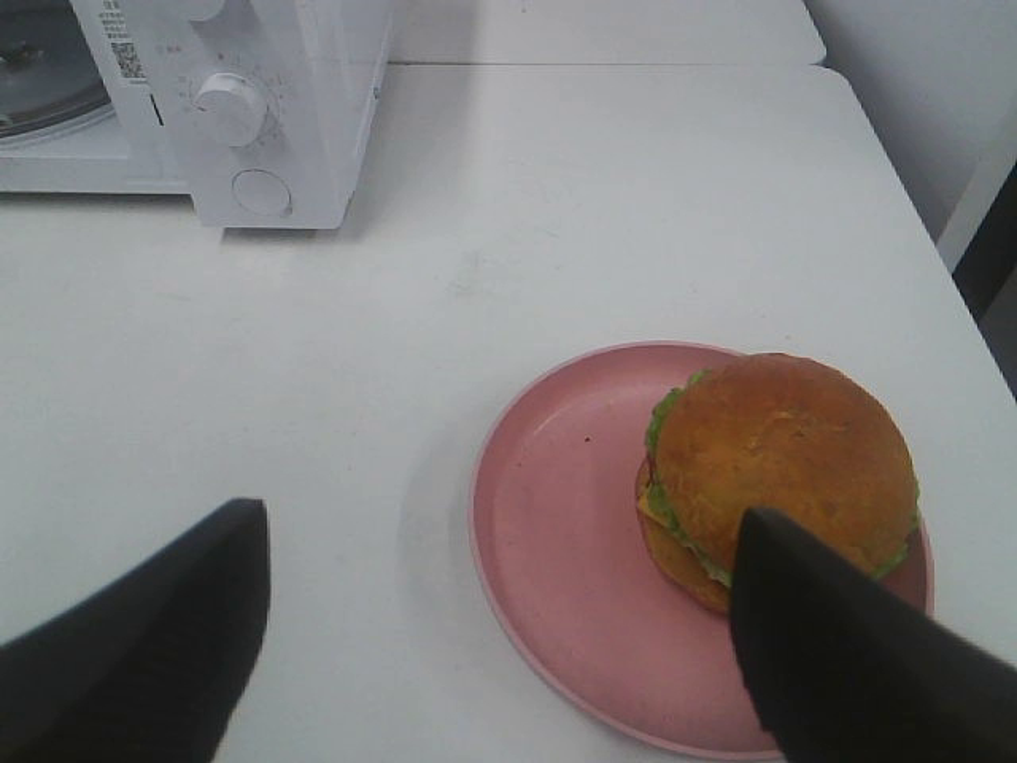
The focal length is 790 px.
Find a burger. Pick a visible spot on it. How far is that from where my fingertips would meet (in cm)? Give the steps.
Where the fingertips would meet: pixel (510, 559), depth ≈ 12.0 cm
Burger: pixel (782, 471), depth ≈ 29.6 cm
Ahead = object depth - fingertip depth = 29.6 - 12.0 = 17.6 cm
Right of the fingertips ≈ 10.1 cm
Down from the fingertips ≈ 1.3 cm
Total distance = √(ahead² + right² + down²) = √(17.6² + 10.1² + 1.3²) = 20.3 cm
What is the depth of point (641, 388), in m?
0.43
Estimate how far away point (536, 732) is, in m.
0.33
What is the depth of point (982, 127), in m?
0.56
